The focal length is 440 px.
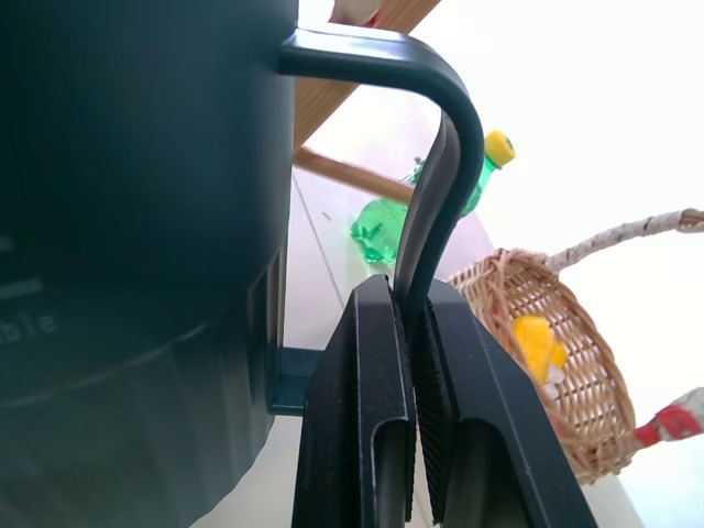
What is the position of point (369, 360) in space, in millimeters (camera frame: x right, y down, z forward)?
(3, 15, 66)

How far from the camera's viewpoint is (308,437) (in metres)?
0.060

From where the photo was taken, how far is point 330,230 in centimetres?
42.1

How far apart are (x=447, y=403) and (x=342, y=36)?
0.055 metres

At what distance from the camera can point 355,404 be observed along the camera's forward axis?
61 millimetres

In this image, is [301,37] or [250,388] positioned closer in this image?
[301,37]

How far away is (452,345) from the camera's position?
0.069 meters

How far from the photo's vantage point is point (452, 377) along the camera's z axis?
0.063 metres

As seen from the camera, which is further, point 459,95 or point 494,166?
point 494,166

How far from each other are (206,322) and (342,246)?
13.66 inches

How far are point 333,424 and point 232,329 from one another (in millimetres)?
26

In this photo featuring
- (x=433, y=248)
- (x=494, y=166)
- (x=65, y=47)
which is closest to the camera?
(x=65, y=47)

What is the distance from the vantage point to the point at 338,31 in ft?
0.212

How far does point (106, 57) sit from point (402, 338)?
5.6cm

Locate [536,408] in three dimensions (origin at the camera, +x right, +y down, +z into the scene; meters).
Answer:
(0.028, 0.021, 0.063)

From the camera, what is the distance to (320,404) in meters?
0.063

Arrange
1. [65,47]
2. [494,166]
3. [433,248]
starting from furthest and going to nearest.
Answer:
[494,166] → [433,248] → [65,47]

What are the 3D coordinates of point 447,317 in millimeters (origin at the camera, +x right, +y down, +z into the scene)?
(17, 9, 75)

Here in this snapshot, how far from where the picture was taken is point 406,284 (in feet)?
0.255

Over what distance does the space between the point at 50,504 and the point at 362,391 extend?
0.221 feet

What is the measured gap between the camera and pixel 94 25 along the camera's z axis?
0.149 feet

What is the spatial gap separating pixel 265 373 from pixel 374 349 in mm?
38

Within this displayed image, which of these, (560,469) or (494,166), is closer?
(560,469)
